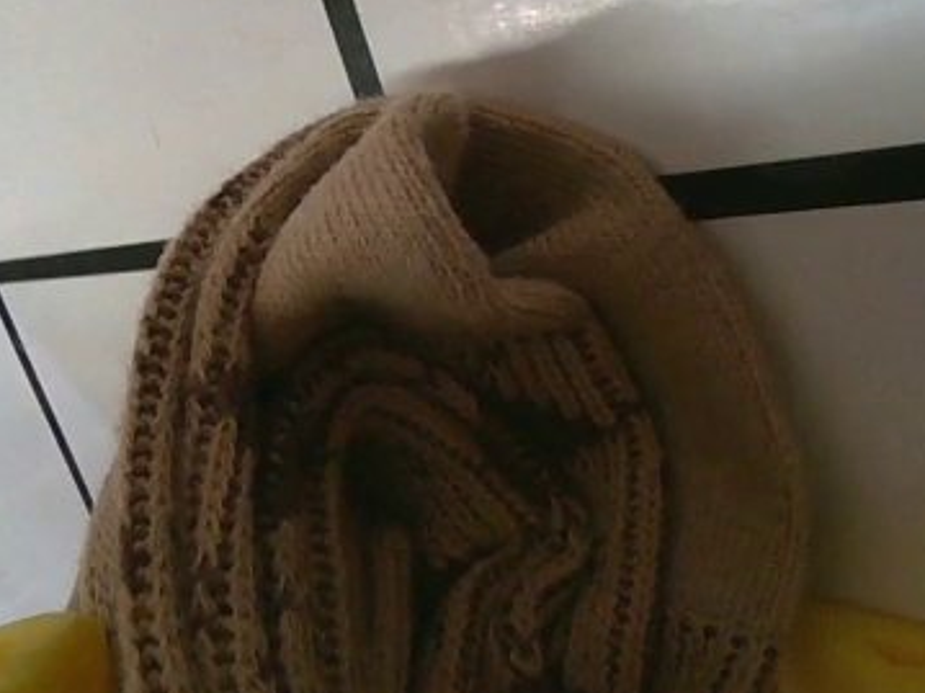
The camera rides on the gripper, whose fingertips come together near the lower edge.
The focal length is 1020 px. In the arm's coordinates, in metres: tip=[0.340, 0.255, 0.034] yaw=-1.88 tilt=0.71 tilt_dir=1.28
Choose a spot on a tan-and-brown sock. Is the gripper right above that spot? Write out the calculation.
Tan-and-brown sock: pixel (447, 537)
Going straight down, the gripper lands at: (428, 664)
Gap right in the image: about 0.000 m
Gap up in the image: about 0.014 m
Image right, in the arm's axes = (cos(yaw), sin(yaw)) = (cos(-1.88), sin(-1.88)) = (-0.304, -0.953)
Image up, in the arm's axes = (-sin(yaw), cos(yaw)) = (0.953, -0.304)
Move = gap right * image right + gap up * image up = 0.000 * (-0.304, -0.953) + 0.014 * (0.953, -0.304) = (0.013, -0.004) m
Goal = tip + move = (0.340, 0.255) + (0.013, -0.004) = (0.353, 0.251) m
Distance to move = sqrt(0.013^2 + (-0.004)^2) = 0.014 m
Lined up (within 0.02 m)? 0.014 < 0.02, so yes
